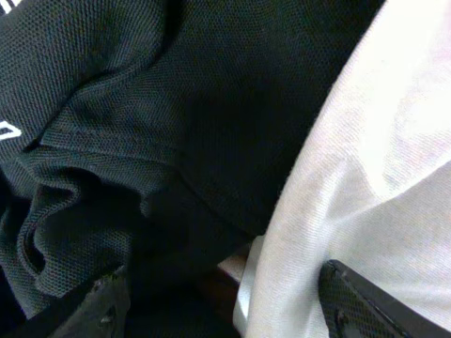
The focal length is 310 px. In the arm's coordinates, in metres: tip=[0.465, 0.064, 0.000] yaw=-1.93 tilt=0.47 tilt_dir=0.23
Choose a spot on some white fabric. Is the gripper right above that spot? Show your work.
White fabric: at (402, 202)
Spot straight below the gripper: (227, 270)
Error right in the picture ≈ 0.050 m
Error up in the picture ≈ 0.026 m
Picture right, in the arm's axes = (cos(yaw), sin(yaw)) = (cos(-1.93), sin(-1.93)) = (-0.352, -0.936)
Picture up, in the arm's axes = (-sin(yaw), cos(yaw)) = (0.936, -0.352)
Move = error right × picture right + error up × picture up = 0.050 × (-0.352, -0.936) + 0.026 × (0.936, -0.352) = (0.007, -0.056) m
Goal = tip + move = (0.465, 0.064) + (0.007, -0.056) = (0.472, 0.008) m
Length of the move = √(0.007² + (-0.056)²) = 0.056 m
Lined up (within 0.02 m)? 0.056 ≥ 0.02, so no
